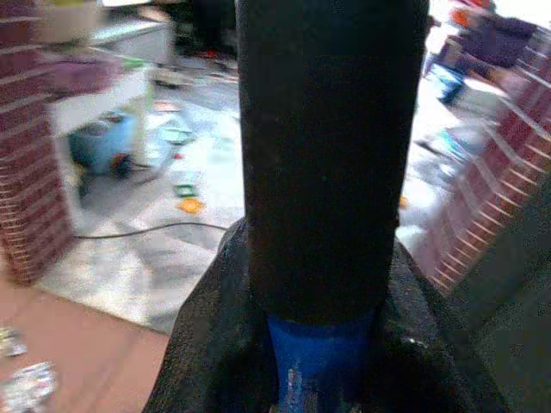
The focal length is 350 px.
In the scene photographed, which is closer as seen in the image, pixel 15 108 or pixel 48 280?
pixel 15 108

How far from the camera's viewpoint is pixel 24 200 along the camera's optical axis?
2.549ft

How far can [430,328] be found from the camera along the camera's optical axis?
5.7cm

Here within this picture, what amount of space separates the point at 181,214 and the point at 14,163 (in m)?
0.532

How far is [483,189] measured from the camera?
540 millimetres

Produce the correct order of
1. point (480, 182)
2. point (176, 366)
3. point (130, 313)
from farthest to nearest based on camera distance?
1. point (130, 313)
2. point (480, 182)
3. point (176, 366)

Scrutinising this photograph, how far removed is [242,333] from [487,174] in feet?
1.952

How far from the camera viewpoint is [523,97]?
51.2cm

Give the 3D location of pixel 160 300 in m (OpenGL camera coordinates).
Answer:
(-0.302, -0.258, -0.919)

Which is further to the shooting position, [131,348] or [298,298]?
[131,348]

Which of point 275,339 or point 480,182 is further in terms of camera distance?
point 480,182

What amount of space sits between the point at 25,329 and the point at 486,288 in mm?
961

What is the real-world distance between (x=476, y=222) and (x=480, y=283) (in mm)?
116

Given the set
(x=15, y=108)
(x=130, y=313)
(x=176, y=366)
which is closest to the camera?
(x=176, y=366)

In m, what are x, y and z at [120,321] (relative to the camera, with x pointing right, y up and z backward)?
(-0.379, -0.291, -0.856)

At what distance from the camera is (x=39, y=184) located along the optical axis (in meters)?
0.807

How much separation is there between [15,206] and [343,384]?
2.969 feet

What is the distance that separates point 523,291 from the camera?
0.551m

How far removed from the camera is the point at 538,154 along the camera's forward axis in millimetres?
444

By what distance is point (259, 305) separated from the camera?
0.198ft

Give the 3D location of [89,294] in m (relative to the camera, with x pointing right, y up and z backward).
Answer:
(-0.475, -0.236, -0.895)

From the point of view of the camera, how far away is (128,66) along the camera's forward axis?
108.9 centimetres
